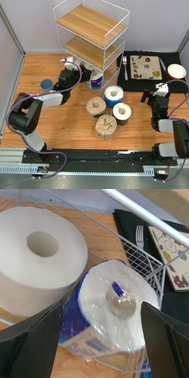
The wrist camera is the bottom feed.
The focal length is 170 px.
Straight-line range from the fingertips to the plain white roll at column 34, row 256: 3.6in.
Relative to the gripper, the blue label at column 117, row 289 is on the right.
